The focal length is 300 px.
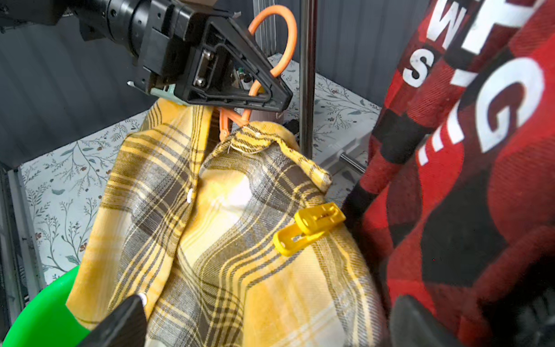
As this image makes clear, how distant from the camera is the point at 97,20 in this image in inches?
9.09

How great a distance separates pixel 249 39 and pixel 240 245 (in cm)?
14.4

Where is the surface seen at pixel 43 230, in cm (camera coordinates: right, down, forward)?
(-39.7, 8.9, 52.3)

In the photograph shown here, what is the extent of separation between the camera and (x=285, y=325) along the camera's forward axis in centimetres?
18.9

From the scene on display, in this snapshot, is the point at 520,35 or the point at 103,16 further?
the point at 103,16

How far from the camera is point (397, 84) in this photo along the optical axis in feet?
1.10

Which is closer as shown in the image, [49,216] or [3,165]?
[49,216]

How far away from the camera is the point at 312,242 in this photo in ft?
0.61

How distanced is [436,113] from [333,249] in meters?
0.10

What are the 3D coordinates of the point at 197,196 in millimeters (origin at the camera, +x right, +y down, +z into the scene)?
(-70, 18, 267)

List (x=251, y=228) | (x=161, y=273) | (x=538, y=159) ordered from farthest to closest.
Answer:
(x=161, y=273), (x=251, y=228), (x=538, y=159)

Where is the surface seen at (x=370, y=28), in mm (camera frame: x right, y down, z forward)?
(202, -295, 633)

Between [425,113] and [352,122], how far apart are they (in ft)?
1.67

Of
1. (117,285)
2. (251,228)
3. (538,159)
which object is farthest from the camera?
(117,285)

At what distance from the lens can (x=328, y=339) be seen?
6.78 inches

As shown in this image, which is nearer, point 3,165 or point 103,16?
point 103,16

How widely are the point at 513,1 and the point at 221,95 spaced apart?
0.19m

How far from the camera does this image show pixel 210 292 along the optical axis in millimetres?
248

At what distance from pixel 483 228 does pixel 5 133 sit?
844 mm

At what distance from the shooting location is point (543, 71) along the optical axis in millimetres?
95

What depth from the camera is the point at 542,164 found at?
0.09 m

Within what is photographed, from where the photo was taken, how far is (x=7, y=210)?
0.56 m
